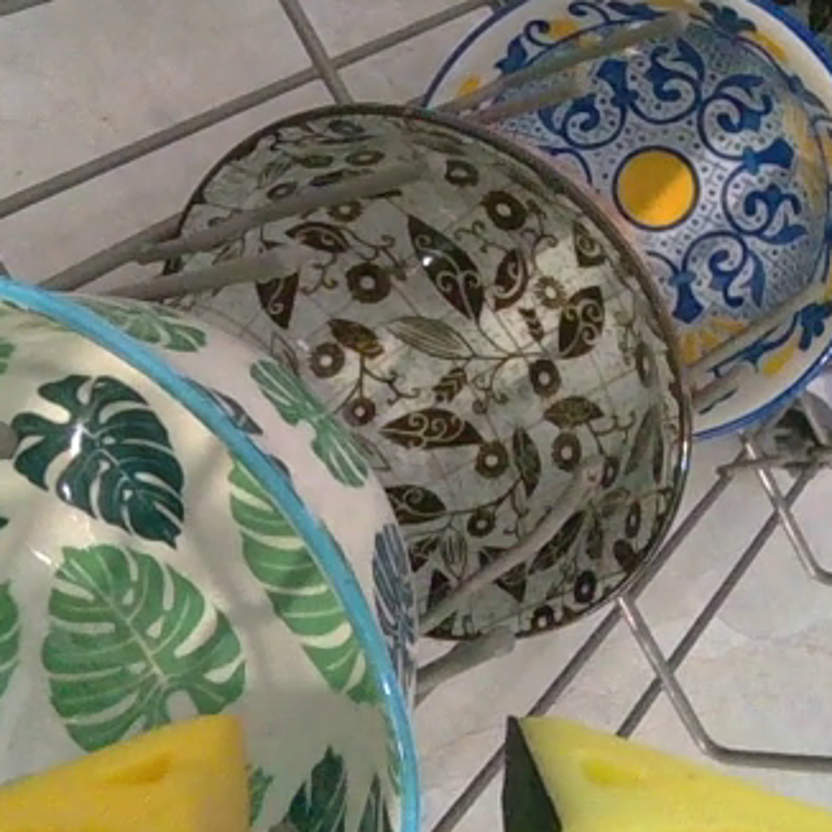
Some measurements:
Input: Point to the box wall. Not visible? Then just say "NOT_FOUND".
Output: NOT_FOUND
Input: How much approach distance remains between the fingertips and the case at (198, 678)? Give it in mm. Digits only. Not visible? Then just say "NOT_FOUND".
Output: NOT_FOUND
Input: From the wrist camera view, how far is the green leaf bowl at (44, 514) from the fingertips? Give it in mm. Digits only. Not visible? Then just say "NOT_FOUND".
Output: 125
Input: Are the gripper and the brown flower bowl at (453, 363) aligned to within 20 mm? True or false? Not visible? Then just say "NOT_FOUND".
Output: false
